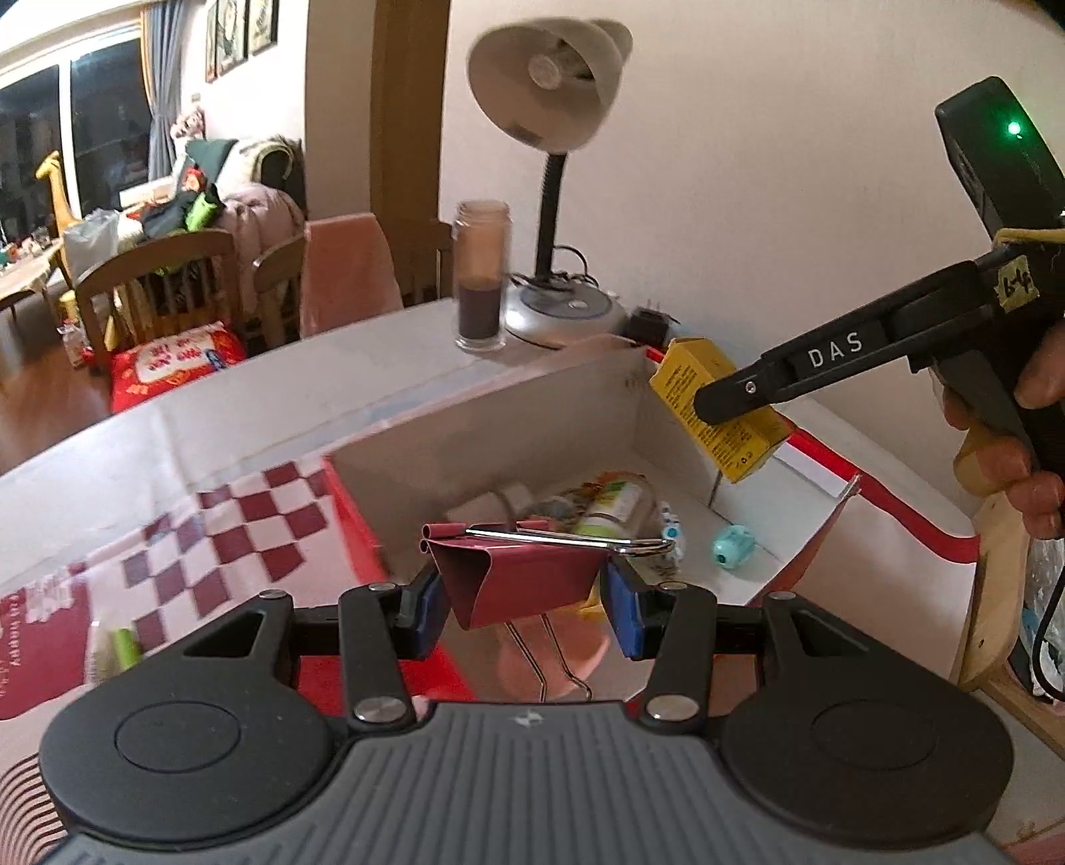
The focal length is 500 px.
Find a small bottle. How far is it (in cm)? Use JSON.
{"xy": [482, 223], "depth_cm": 49.6}
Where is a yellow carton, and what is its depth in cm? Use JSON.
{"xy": [741, 442], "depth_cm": 22.0}
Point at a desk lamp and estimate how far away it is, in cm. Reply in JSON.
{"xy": [545, 79], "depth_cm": 37.2}
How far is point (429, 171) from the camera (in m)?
2.038
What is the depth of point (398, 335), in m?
0.614
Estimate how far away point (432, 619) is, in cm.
10.9
